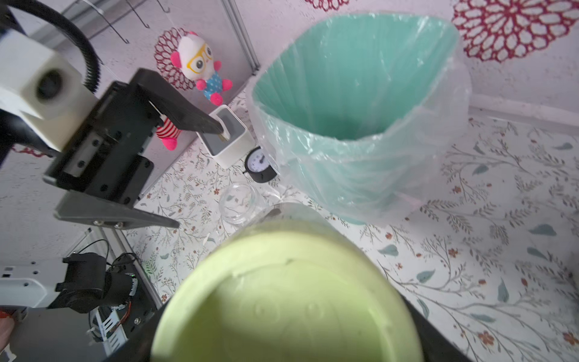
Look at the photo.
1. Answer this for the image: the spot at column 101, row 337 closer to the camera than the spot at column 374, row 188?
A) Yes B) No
B
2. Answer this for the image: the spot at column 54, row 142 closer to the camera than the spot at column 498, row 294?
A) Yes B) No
A
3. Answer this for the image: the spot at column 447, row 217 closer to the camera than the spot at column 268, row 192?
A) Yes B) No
A
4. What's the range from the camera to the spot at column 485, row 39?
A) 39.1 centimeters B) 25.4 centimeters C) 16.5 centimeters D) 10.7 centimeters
A
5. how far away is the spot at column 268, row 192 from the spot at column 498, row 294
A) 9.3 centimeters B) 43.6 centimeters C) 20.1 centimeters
B
